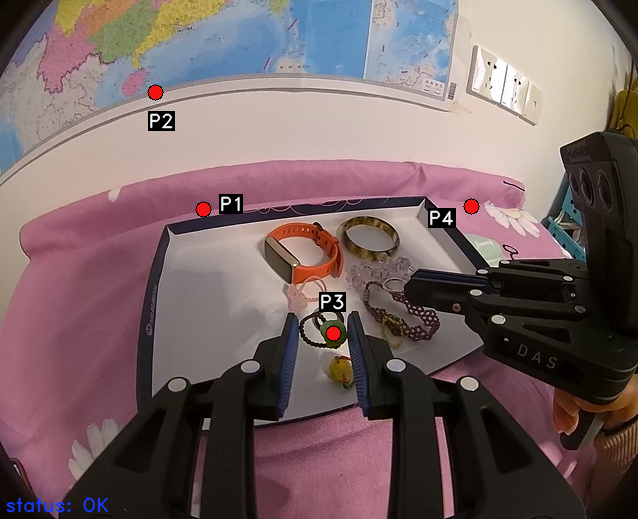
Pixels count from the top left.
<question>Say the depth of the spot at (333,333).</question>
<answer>12.0 cm.</answer>
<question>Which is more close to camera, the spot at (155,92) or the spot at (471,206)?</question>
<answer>The spot at (155,92).</answer>
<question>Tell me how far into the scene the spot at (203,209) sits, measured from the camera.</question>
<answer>27.5 cm.</answer>
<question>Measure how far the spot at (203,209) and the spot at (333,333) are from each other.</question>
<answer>23.9 cm.</answer>
